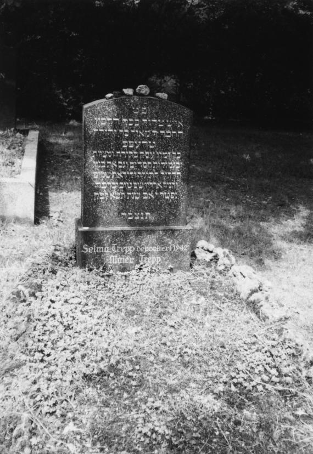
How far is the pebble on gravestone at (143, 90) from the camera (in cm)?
432.0
